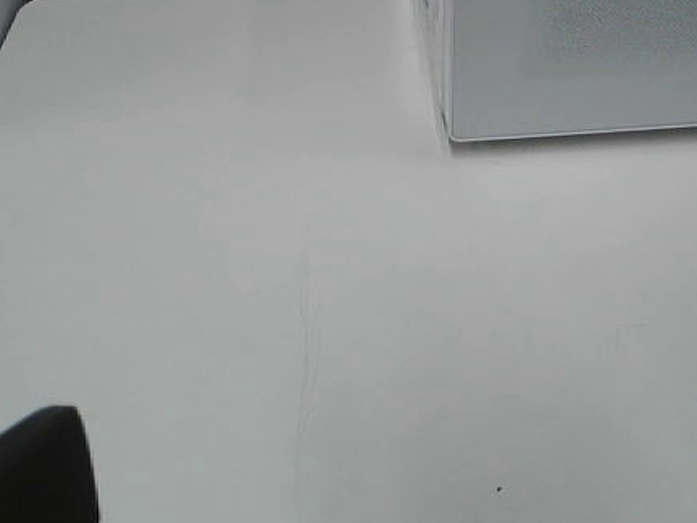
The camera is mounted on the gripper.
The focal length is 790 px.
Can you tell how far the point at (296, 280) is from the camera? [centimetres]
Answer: 48.3 cm
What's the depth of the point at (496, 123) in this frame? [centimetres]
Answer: 51.0 cm
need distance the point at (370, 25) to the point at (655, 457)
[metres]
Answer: 0.424 m
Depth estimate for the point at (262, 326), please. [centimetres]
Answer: 46.1 cm
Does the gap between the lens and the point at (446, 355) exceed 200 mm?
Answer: Yes
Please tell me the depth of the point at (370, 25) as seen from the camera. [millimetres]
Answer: 661 mm
